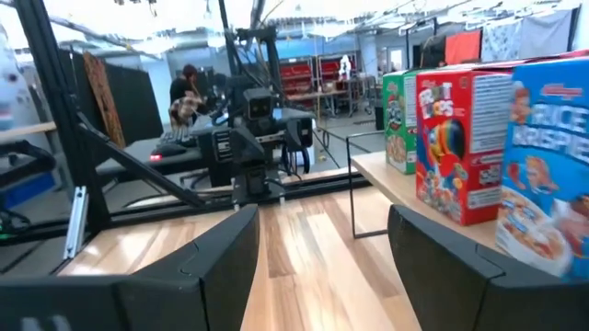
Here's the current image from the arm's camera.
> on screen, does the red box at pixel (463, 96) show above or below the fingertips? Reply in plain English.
The red box at pixel (463, 96) appears above the fingertips in the image.
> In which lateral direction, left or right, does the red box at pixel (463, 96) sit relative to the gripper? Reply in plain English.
To grasp the red box at pixel (463, 96), the jaws have to slide right.
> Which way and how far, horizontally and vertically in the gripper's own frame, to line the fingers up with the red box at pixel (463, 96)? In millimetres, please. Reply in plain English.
The alignment correction needed for the red box at pixel (463, 96) in the tool frame is 125 millimetres to the right and 25 millimetres up.
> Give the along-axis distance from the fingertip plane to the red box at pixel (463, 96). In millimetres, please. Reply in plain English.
In the gripper's forward direction, the gap from the tips to the red box at pixel (463, 96) measures 155 millimetres.
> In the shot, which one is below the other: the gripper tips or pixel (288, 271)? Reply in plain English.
Pixel (288, 271) appears below the gripper tips in the shot.
